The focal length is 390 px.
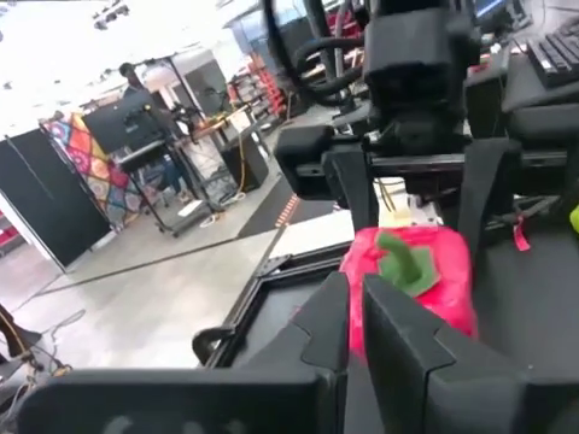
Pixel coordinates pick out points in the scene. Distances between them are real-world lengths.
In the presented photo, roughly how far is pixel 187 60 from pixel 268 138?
4.364 feet

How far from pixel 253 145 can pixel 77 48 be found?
7.756 feet

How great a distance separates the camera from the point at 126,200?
5355 mm

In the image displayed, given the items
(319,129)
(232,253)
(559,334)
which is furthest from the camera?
(232,253)

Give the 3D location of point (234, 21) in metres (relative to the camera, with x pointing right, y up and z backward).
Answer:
(-0.693, 2.509, -5.070)

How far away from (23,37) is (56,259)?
8.140ft

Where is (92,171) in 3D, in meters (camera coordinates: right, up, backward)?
(-2.459, 0.565, -5.080)

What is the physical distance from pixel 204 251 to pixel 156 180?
6.155 ft

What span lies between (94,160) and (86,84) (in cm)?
90.8

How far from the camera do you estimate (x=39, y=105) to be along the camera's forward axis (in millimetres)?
4704

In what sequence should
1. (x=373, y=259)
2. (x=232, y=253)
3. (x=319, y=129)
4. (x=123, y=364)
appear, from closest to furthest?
1. (x=373, y=259)
2. (x=319, y=129)
3. (x=123, y=364)
4. (x=232, y=253)

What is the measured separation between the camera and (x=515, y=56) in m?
1.113

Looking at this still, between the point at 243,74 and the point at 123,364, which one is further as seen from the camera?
the point at 243,74

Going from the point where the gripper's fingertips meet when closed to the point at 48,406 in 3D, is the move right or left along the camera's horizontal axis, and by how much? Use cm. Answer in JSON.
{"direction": "left", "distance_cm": 4.1}

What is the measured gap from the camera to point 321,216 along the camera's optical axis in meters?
3.049

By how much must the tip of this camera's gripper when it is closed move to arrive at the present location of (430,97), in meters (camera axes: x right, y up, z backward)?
(0.065, 0.091, -0.118)

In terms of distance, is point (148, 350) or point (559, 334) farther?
point (148, 350)

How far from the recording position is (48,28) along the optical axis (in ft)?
14.959

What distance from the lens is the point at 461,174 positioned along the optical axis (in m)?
0.240

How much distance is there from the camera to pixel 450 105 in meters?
0.230

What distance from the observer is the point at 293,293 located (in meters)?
0.682

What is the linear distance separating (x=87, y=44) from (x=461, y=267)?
5594 mm

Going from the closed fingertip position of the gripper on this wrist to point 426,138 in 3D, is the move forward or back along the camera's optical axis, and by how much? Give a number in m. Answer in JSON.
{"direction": "forward", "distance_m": 0.130}

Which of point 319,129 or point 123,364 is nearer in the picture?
point 319,129

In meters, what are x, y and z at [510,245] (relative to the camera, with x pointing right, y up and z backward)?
(0.310, -0.040, -0.523)

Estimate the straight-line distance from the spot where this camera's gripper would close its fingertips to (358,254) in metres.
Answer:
0.078

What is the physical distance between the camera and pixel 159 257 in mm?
3890
